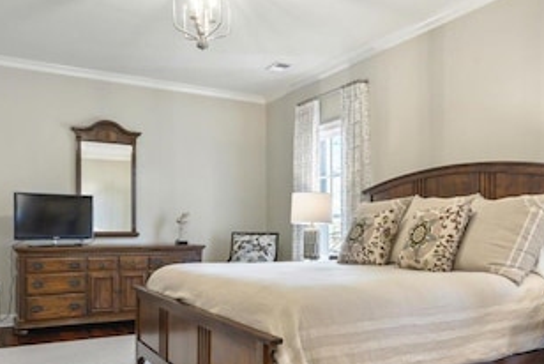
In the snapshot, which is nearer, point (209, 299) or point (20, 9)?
point (209, 299)

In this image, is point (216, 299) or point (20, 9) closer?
point (216, 299)

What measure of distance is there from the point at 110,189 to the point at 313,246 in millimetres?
2623

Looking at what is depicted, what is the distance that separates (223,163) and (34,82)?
2314 millimetres

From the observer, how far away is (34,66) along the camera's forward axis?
607cm

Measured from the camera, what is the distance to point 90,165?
20.5 ft

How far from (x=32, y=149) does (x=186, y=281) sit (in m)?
3.73

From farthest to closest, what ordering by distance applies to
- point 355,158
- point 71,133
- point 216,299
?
1. point 71,133
2. point 355,158
3. point 216,299

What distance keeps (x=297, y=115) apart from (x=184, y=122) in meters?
1.51

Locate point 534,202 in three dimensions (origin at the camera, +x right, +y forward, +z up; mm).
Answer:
(1637, 3098, -129)

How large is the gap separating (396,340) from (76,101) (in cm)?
510

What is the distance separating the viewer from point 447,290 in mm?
2550

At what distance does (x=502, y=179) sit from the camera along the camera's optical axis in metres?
3.59

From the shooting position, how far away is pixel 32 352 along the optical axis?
14.5 feet

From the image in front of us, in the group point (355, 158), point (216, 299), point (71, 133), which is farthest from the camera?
point (71, 133)

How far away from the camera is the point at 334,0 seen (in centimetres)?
422

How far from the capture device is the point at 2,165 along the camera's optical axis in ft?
19.3

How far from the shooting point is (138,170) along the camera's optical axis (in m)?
6.49

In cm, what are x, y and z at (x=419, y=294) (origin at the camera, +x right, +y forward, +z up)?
(74, 246, -56)

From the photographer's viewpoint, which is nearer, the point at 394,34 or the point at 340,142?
the point at 394,34

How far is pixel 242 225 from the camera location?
7.05 meters

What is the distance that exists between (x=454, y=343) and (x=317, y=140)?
3.73m

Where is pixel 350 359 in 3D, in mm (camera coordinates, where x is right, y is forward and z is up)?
(353, 2203, -794)
